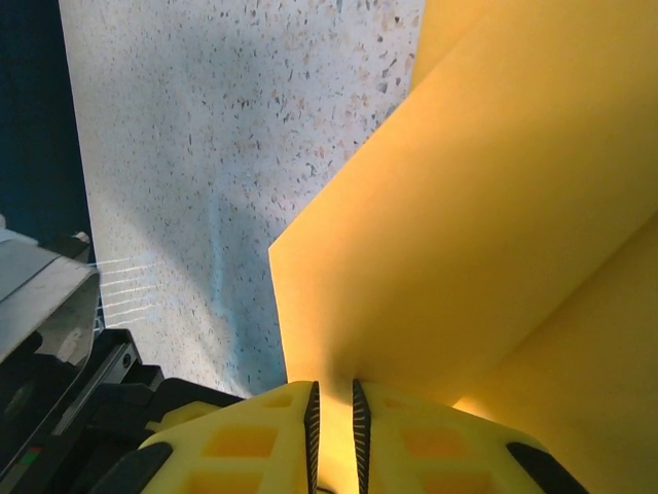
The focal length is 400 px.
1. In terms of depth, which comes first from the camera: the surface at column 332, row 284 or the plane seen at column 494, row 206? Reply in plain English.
Comparing the surface at column 332, row 284 with the plane seen at column 494, row 206, the nearer to the camera is the plane seen at column 494, row 206.
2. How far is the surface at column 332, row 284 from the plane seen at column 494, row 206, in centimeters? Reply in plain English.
Between the surface at column 332, row 284 and the plane seen at column 494, row 206, the distance is 4.0 cm.
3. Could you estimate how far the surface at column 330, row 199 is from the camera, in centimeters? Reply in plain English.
In camera coordinates, the surface at column 330, row 199 has a depth of 8.8 cm.
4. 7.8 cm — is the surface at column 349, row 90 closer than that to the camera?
no
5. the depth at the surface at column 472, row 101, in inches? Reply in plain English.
The estimated depth of the surface at column 472, row 101 from the camera is 2.6 in.
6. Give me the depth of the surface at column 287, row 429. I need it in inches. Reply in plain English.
Measured from the camera, the surface at column 287, row 429 is 2.6 in away.
